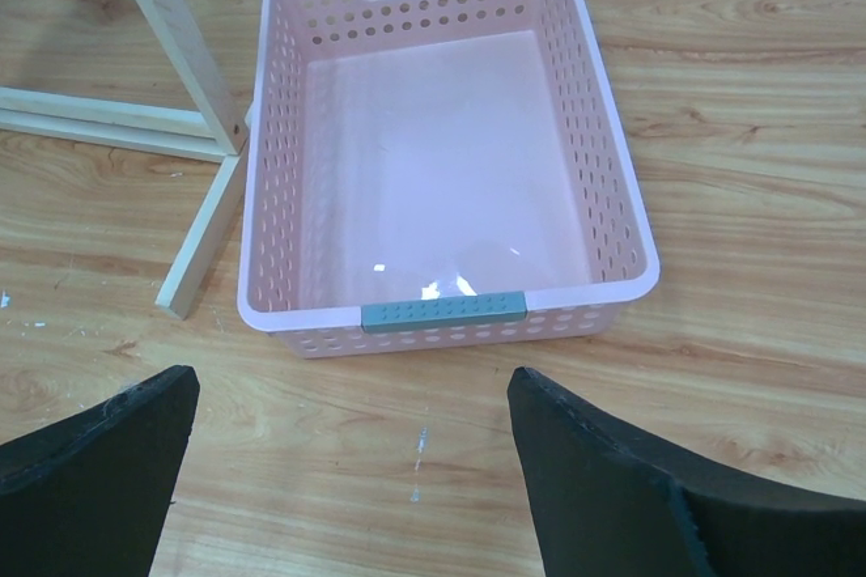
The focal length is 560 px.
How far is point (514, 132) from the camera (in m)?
0.411
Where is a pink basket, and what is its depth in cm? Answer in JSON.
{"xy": [446, 224], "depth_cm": 38.7}
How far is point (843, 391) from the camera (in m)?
0.306
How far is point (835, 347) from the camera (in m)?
0.316
